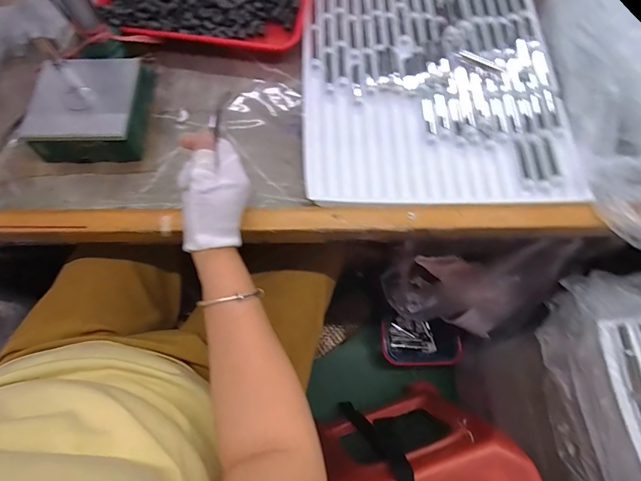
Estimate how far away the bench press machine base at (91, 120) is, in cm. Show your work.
Edge pixels: (25, 114), (149, 113)
Real size ≈ 15.6 cm
Apparent size = sqrt((149 - 25)^2 + (114 - 113)^2) = 124 px
Focal length ≈ 370 px
Distance = focal length * real size / apparent size = 370 * 15.6 / 124 = 46.5 cm
